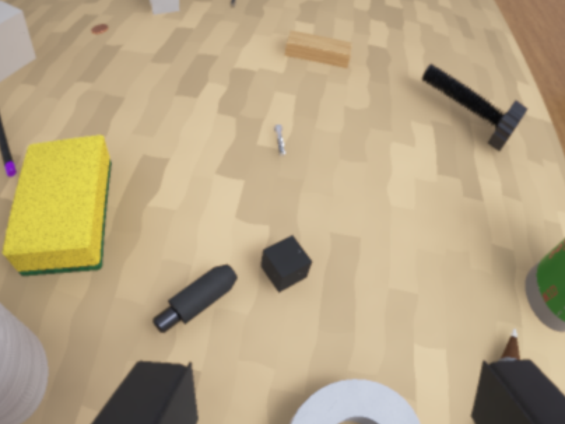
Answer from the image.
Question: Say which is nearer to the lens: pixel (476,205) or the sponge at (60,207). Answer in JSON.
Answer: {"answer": "sponge at (60,207)"}

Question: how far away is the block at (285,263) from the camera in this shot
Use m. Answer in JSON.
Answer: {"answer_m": 0.230}

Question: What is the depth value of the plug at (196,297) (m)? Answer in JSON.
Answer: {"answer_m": 0.217}

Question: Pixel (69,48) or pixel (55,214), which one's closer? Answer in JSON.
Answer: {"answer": "pixel (55,214)"}

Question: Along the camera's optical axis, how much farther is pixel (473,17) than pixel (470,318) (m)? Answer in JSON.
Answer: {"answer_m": 0.270}

